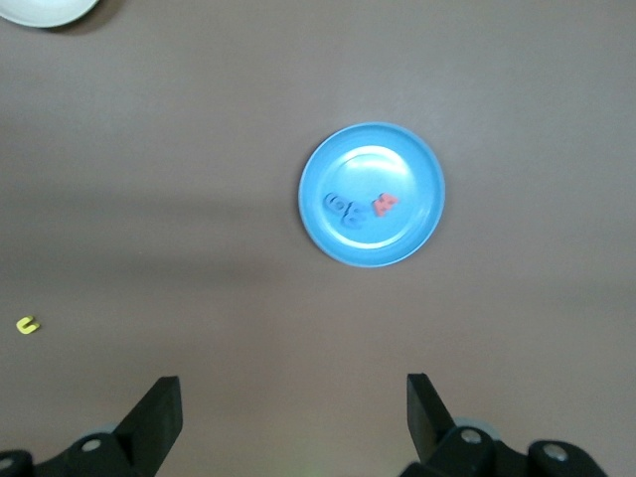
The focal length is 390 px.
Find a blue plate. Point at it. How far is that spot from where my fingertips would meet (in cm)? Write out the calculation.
Where the fingertips would meet: pixel (294, 380), depth ≈ 16.4 cm
Blue plate: pixel (372, 183), depth ≈ 53.6 cm
Forward = object depth - fingertip depth = 53.6 - 16.4 = 37.2 cm
Right of the fingertips ≈ 8.3 cm
Down from the fingertips ≈ -13.9 cm
Distance = sqrt(forward^2 + right^2 + down^2) = sqrt(37.2^2 + 8.3^2 + (-13.9)^2) = 40.6 cm
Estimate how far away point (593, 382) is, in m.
0.610
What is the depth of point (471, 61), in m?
0.510
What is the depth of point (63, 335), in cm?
59.0
